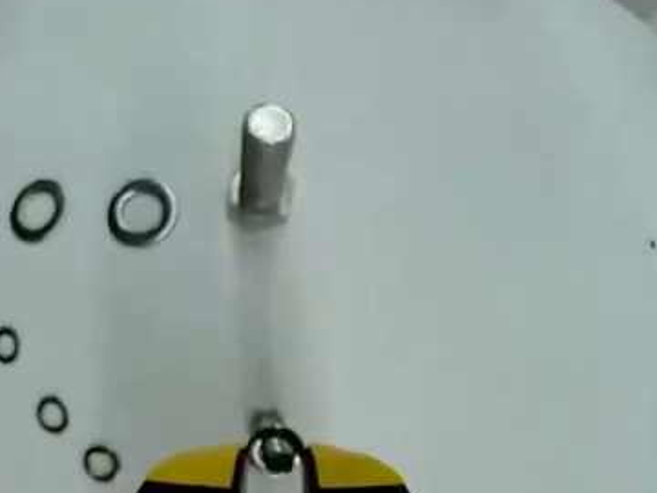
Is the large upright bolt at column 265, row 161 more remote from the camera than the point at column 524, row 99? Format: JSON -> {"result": false}
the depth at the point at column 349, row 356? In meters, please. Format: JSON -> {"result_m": 0.176}
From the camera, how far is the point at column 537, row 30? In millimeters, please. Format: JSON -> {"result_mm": 315}
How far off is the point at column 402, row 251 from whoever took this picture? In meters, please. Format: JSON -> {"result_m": 0.198}
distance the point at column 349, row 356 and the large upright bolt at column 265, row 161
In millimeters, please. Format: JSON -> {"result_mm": 97}
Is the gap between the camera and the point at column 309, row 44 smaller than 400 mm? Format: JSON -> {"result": true}
